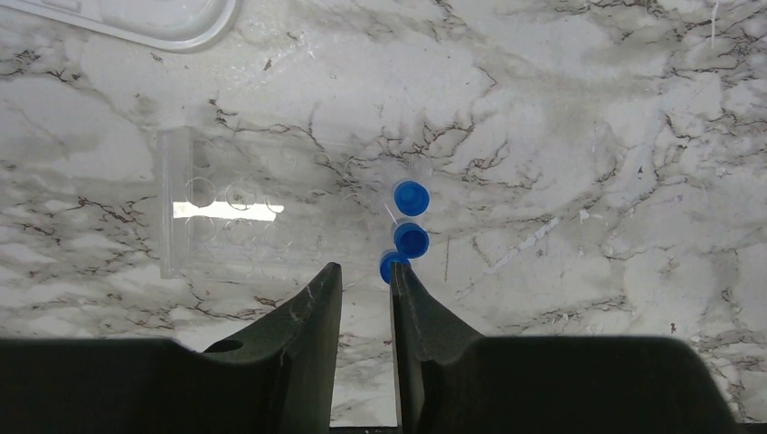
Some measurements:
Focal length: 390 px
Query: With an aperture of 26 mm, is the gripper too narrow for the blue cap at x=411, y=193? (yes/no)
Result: No.
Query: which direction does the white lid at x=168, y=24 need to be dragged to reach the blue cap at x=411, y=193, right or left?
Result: Right.
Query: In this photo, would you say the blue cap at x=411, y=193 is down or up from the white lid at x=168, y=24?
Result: Down.
